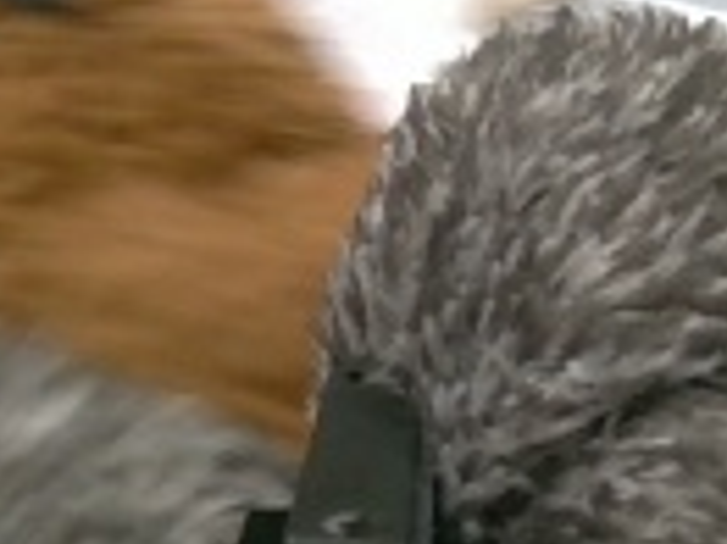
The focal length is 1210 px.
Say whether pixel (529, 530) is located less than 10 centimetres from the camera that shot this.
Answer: Yes.
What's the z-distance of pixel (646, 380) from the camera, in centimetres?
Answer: 8.1 centimetres.
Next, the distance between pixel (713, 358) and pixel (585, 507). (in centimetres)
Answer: 1.6 centimetres.
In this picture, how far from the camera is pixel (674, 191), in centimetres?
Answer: 8.8 centimetres.
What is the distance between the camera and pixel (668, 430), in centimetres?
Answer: 7.8 centimetres.
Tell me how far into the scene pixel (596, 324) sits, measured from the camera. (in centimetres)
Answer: 8.2 centimetres.
